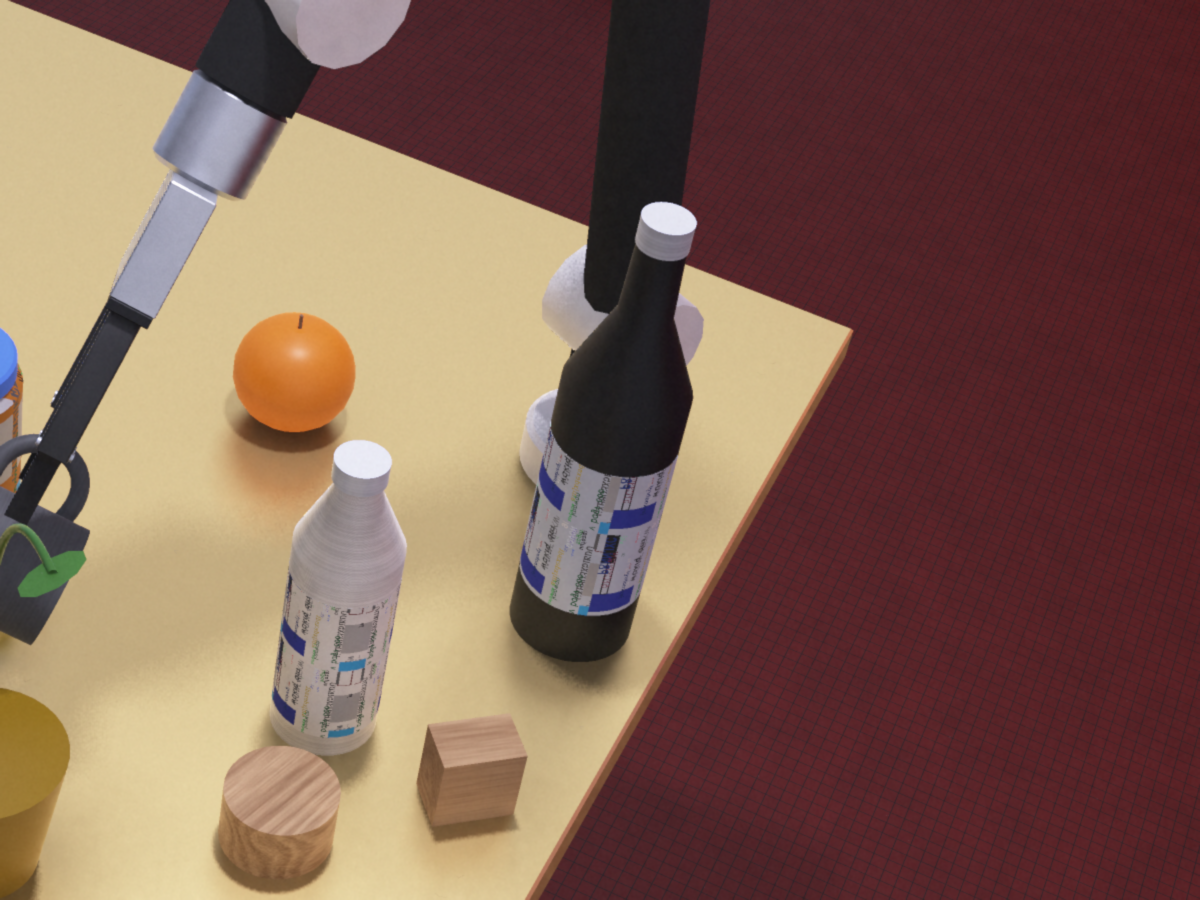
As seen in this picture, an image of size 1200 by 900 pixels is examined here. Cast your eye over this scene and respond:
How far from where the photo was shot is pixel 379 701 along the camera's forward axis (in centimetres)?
126.8

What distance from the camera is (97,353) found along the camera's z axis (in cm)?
107.8

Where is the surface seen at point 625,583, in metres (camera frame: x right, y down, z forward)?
(0.015, 0.079, 1.321)

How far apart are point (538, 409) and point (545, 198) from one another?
1.743 m

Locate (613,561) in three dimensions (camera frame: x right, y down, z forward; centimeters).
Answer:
(0.8, 6.5, 130.2)

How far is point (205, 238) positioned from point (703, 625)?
1.104 metres

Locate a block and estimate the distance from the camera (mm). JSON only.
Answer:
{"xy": [471, 769], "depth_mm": 1213}

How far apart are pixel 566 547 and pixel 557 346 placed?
320 millimetres

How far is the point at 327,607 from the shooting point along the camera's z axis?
118.7 cm

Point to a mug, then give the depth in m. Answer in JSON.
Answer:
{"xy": [21, 553], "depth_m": 1.127}

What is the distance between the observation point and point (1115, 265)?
10.936ft

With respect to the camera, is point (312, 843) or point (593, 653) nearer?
point (312, 843)

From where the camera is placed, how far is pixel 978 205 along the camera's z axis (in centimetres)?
339.1

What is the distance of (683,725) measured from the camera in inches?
96.39

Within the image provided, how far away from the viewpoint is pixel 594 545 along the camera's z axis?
1.292 m

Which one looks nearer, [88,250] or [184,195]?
[184,195]

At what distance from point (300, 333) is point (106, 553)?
19.0 centimetres

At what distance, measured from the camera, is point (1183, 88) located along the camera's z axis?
3.804 metres

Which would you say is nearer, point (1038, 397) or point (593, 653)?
point (593, 653)
